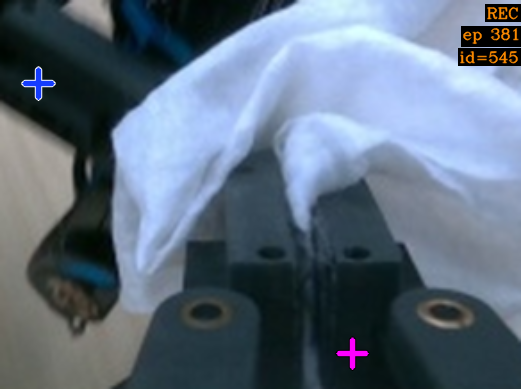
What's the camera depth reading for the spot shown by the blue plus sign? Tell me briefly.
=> About 104 mm from the camera.
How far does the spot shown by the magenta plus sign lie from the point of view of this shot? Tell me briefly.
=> Somewhere near 75 mm.
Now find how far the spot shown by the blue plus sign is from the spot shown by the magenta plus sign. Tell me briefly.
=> About 65 mm apart.
